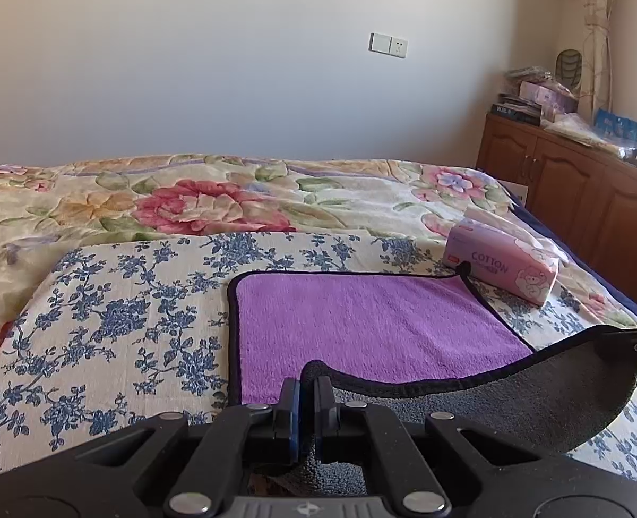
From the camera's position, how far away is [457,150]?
6.047 feet

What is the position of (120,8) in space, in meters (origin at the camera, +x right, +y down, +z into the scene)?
(-0.772, -1.024, 1.201)

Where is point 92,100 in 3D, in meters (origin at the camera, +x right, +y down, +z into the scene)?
(-0.920, -0.677, 1.342)

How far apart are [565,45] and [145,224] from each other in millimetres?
2209

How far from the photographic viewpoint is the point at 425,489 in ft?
0.196

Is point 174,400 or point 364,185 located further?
point 364,185

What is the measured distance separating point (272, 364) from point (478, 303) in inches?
10.33

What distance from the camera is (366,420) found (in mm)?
93

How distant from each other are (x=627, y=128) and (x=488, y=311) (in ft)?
4.941

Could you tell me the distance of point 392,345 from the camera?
1.120ft

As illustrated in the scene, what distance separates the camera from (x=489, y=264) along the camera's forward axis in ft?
1.597

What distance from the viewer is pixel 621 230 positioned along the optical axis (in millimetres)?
1077

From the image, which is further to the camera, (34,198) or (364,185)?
(364,185)

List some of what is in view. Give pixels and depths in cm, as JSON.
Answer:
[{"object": "bed", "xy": [179, 204], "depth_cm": 65.9}, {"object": "purple towel", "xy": [370, 321], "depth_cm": 37.2}, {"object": "pink tissue box", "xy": [502, 268], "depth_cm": 47.6}]

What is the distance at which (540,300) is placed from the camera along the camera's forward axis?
17.97 inches

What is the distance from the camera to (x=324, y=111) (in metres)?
1.628

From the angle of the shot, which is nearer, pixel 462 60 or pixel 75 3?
pixel 75 3

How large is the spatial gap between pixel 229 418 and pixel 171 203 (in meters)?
0.631
